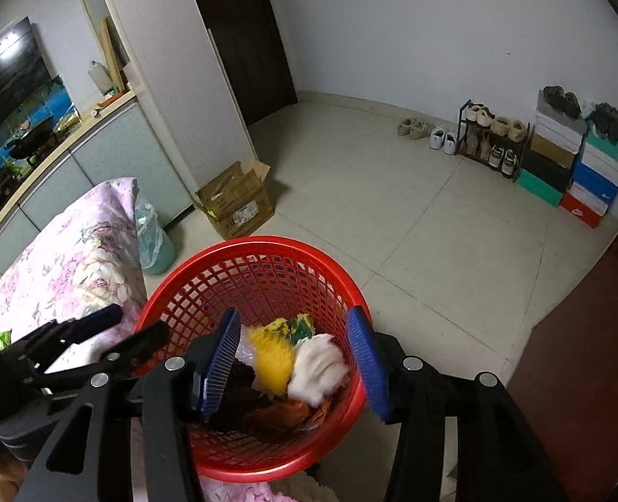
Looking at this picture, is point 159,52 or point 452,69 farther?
point 452,69

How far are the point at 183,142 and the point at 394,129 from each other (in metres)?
1.30

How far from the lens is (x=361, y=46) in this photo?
55.26 inches

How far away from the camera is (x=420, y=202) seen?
1.13 metres

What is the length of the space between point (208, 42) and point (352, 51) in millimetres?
1198

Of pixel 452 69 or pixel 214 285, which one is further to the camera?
pixel 452 69

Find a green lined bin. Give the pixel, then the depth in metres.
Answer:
(155,242), 1.045 metres

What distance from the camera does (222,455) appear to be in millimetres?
155

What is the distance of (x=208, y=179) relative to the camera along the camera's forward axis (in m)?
1.08

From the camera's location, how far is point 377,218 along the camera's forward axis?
1.12 meters

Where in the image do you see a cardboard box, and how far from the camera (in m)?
(236, 203), 1.066 m

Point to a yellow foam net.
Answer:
[273, 360]

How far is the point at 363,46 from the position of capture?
1394 millimetres

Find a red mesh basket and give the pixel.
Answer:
(254, 244)

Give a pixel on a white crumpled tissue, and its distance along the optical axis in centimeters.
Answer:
(318, 369), 19.8 centimeters

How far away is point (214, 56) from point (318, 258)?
1029mm

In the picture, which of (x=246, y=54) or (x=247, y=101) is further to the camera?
(x=247, y=101)

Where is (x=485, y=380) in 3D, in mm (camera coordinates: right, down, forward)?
(61, 44, 68)

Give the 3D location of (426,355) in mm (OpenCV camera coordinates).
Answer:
(377, 332, 743)

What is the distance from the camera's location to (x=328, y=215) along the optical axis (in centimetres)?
118.6

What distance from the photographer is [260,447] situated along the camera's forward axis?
20.1 cm

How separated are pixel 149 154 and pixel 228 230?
564 mm
